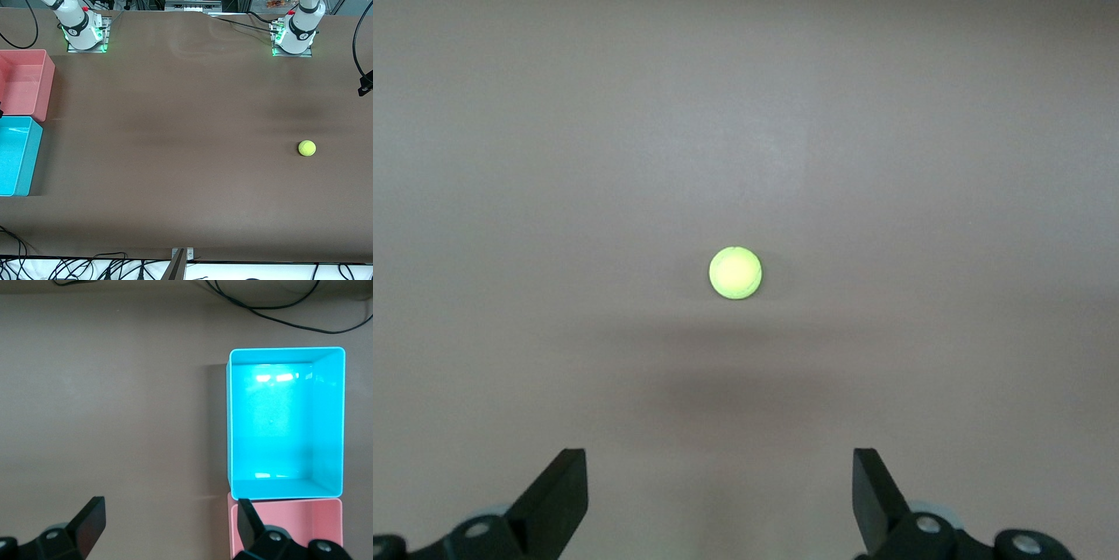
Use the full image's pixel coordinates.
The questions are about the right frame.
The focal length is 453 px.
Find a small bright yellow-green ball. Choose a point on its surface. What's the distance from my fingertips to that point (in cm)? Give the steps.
Where the fingertips would meet: pixel (721, 456), depth ~ 16.4 cm
Small bright yellow-green ball: pixel (735, 272), depth ~ 55.3 cm
Forward = object depth - fingertip depth = 55.3 - 16.4 = 38.9 cm
Right of the fingertips ~ -0.8 cm
Down from the fingertips ~ -7.8 cm
Total distance = sqrt(forward**2 + right**2 + down**2) = sqrt(38.9**2 + (-0.8)**2 + (-7.8)**2) = 39.7 cm
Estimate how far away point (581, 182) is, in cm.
58.3
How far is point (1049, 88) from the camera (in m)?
0.57
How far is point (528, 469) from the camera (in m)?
0.64
